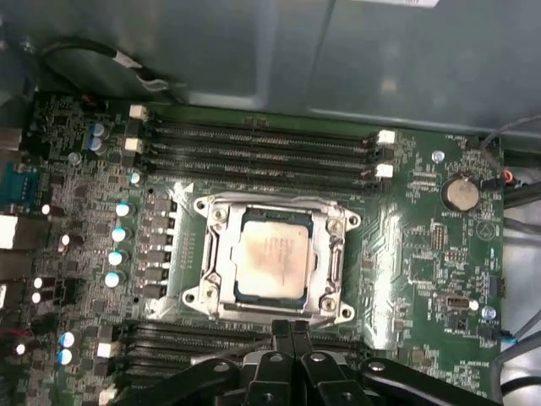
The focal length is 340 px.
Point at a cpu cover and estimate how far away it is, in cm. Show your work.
Pixel: (222, 240)
Opposite edges: (202, 253), (342, 264)
Apparent size = sqrt((342 - 202)^2 + (264 - 253)^2) = 140 px
True size ≈ 8.3 cm
Distance from the camera = focal length * true size / apparent size = 340 * 8.3 / 140 = 20.2 cm
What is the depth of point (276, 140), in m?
0.21
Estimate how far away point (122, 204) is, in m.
0.20
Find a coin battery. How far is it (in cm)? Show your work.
Pixel: (461, 194)
Opposite edges: (448, 180), (472, 208)
Apparent size = sqrt((472 - 448)^2 + (208 - 180)^2) = 37 px
True size ≈ 2.2 cm
Distance from the camera = focal length * true size / apparent size = 340 * 2.2 / 37 = 20.2 cm
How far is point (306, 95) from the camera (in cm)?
18.9
